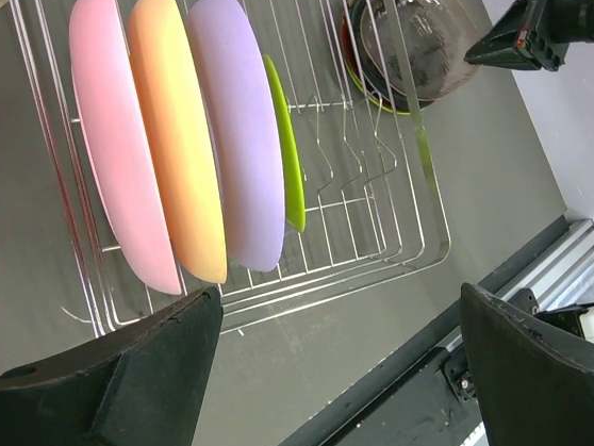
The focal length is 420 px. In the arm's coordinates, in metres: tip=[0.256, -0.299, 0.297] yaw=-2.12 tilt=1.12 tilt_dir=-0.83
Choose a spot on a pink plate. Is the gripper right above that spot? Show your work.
Pink plate: at (106, 96)
Going straight down, the gripper lands at: (195, 307)
Gap right in the picture ≈ -0.082 m
Gap up in the picture ≈ 0.092 m
Picture right, in the arm's axes = (cos(yaw), sin(yaw)) = (cos(-2.12), sin(-2.12)) = (-0.522, -0.853)
Picture up, in the arm's axes = (-sin(yaw), cos(yaw)) = (0.853, -0.522)
Move = gap right · picture right + gap up · picture up = -0.082 · (-0.522, -0.853) + 0.092 · (0.853, -0.522) = (0.121, 0.022) m
Goal = tip + move = (0.256, -0.299) + (0.121, 0.022) = (0.377, -0.277) m
Length of the move = √(0.121² + 0.022²) = 0.123 m
Lined up (within 0.02 m)? 0.123 ≥ 0.02, so no
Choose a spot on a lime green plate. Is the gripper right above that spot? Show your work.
Lime green plate: at (295, 211)
Going straight down, the gripper lands at: (195, 307)
Gap right in the picture ≈ 0.051 m
Gap up in the picture ≈ 0.074 m
Picture right, in the arm's axes = (cos(yaw), sin(yaw)) = (cos(-2.12), sin(-2.12)) = (-0.522, -0.853)
Picture up, in the arm's axes = (-sin(yaw), cos(yaw)) = (0.853, -0.522)
Move = gap right · picture right + gap up · picture up = 0.051 · (-0.522, -0.853) + 0.074 · (0.853, -0.522) = (0.036, -0.082) m
Goal = tip + move = (0.256, -0.299) + (0.036, -0.082) = (0.292, -0.381) m
Length of the move = √(0.036² + (-0.082)²) = 0.090 m
Lined up (within 0.02 m)? 0.090 ≥ 0.02, so no
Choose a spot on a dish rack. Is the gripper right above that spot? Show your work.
Dish rack: at (376, 216)
Going straight down, the gripper lands at: (195, 307)
Gap right in the picture ≈ 0.202 m
Gap up in the picture ≈ 0.109 m
Picture right, in the arm's axes = (cos(yaw), sin(yaw)) = (cos(-2.12), sin(-2.12)) = (-0.522, -0.853)
Picture up, in the arm's axes = (-sin(yaw), cos(yaw)) = (0.853, -0.522)
Move = gap right · picture right + gap up · picture up = 0.202 · (-0.522, -0.853) + 0.109 · (0.853, -0.522) = (-0.012, -0.229) m
Goal = tip + move = (0.256, -0.299) + (-0.012, -0.229) = (0.244, -0.528) m
Length of the move = √((-0.012)² + (-0.229)²) = 0.229 m
Lined up (within 0.02 m)? 0.229 ≥ 0.02, so no
